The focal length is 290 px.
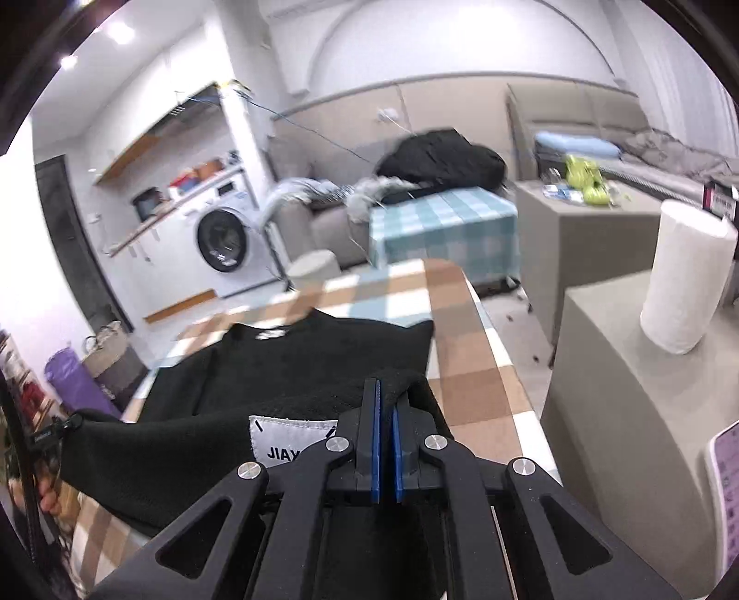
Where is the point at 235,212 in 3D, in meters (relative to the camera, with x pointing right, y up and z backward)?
(-1.237, 0.867, -2.067)

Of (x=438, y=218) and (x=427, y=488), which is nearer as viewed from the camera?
(x=427, y=488)

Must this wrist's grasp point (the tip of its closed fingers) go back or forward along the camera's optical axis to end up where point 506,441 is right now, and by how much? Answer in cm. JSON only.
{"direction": "forward", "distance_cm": 9.5}

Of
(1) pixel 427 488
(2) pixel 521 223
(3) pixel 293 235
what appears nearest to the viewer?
(1) pixel 427 488

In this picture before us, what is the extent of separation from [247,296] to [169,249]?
3.495ft

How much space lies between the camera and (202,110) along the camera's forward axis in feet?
6.071

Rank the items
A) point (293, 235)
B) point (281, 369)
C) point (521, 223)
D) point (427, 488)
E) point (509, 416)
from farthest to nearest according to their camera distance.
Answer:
point (293, 235)
point (521, 223)
point (281, 369)
point (509, 416)
point (427, 488)

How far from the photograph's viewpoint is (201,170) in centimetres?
204.8

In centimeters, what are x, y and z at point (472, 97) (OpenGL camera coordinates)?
(91.4, 216.2, -210.5)

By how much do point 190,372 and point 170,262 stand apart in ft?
8.777

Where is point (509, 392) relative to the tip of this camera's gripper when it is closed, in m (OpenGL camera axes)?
(0.134, -0.046, -0.140)

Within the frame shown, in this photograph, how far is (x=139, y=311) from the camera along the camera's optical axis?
2454 millimetres

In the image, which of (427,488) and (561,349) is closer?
(427,488)

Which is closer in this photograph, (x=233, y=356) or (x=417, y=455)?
(x=417, y=455)

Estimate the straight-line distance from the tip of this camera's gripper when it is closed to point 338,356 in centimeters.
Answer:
26.1

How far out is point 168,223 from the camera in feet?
6.802

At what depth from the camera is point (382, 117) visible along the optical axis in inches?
88.59

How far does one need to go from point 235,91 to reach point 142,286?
2280 millimetres

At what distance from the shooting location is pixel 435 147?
1.608 metres

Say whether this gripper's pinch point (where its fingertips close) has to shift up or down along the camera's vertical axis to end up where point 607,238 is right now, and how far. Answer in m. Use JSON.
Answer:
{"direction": "up", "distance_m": 0.219}

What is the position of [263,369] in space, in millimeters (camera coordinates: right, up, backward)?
(-180, -86, -402)

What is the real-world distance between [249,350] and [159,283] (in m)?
2.916

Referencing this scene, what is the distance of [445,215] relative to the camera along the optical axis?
1157mm

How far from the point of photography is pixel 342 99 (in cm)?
213.7

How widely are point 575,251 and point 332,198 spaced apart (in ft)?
6.237

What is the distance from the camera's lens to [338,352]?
388 mm

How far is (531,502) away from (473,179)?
1693 millimetres
